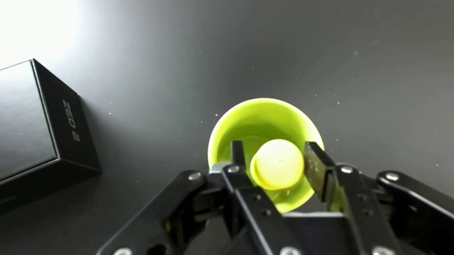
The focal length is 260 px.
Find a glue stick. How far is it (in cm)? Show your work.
Location: (280, 163)
Opposite edges: (277, 139), (277, 190)
Span in pixels = 190 - 139 = 51 px
True span ≈ 3.1 cm
Distance from the camera = focal length × true span / span in pixels = 260 × 3.1 / 51 = 15.8 cm
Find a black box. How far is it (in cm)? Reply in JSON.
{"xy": [25, 117], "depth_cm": 21.1}
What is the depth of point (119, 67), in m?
0.309
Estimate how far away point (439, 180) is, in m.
0.280
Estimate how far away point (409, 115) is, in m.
0.300
